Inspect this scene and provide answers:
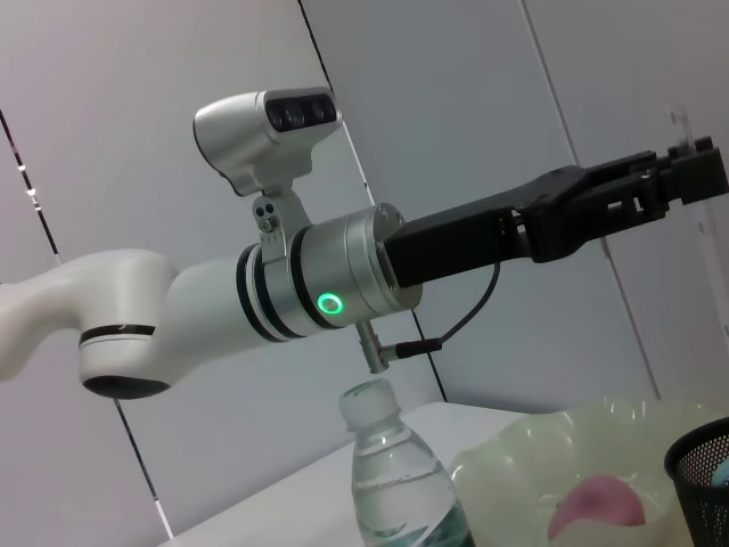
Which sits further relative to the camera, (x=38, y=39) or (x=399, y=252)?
(x=38, y=39)

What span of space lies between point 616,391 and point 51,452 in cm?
62.1

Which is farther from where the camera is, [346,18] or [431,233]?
[346,18]

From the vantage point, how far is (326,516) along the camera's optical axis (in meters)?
0.713

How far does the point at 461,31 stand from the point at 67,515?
2.241 feet

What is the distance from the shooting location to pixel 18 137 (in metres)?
0.804

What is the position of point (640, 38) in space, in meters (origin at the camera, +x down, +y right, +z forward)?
(-0.174, 0.197, 0.510)

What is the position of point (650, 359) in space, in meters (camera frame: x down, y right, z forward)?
(0.075, 0.247, 0.616)

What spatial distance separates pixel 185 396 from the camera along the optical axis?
85.8 cm

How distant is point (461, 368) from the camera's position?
3.031 ft

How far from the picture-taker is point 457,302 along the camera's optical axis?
2.864 ft

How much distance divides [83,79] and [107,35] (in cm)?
6.4

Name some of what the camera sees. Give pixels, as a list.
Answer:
- clear ruler (714, 260)

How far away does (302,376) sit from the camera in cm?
91.7

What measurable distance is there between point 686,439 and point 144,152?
707mm

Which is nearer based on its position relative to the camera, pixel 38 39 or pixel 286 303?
pixel 286 303

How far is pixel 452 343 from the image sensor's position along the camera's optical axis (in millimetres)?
921

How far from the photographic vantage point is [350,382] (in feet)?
3.095
